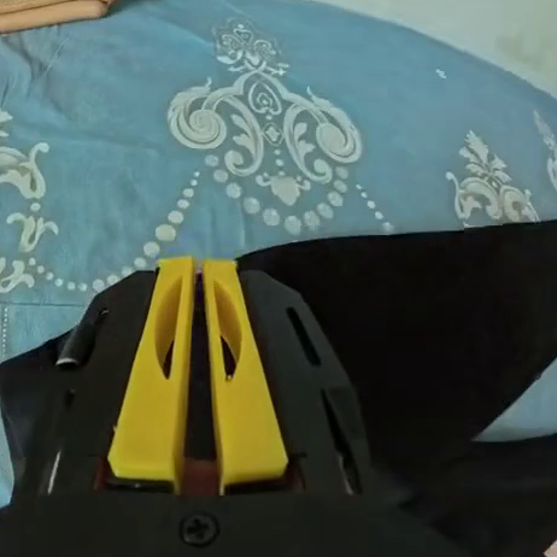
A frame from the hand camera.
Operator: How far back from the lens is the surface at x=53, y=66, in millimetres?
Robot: 296 mm
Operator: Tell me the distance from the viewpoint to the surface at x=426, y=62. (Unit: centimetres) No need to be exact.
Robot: 51 cm
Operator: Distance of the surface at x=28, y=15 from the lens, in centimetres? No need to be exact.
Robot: 29 cm
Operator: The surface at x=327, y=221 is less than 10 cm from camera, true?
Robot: nope
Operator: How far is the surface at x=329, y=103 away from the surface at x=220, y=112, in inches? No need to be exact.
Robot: 6 in
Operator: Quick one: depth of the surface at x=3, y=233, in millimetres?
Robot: 235 mm
